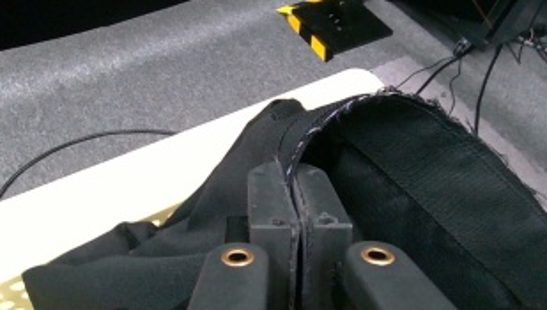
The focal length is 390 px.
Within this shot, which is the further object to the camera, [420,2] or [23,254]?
[420,2]

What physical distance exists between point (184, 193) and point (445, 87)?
140.4cm

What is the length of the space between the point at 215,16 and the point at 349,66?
1.862ft

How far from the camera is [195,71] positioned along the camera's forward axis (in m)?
1.359

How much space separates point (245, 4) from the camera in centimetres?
161.1

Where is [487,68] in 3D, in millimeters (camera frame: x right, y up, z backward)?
(820, 333, -1538)

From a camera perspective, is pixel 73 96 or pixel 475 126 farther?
pixel 475 126

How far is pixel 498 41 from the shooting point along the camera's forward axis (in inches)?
57.85

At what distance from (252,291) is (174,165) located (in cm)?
32.1

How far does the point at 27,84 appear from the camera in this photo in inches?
49.09

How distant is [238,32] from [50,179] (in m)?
0.865

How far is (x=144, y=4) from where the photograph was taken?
1324 mm

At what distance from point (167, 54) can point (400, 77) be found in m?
0.867

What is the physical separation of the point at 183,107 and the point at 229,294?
1247 millimetres

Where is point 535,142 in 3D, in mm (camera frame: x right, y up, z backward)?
(872, 40, -1336)

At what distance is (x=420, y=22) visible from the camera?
1.680m

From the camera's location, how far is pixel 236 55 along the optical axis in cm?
143.1

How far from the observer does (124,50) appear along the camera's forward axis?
1381 mm

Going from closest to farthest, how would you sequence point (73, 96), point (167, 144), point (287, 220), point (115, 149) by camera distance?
point (287, 220)
point (167, 144)
point (115, 149)
point (73, 96)

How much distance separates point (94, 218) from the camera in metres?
0.330

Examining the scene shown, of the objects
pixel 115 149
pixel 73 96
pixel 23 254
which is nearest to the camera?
pixel 23 254

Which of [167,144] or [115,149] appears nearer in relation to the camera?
[167,144]

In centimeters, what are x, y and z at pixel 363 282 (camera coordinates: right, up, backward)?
(1.5, -2.1, -6.4)
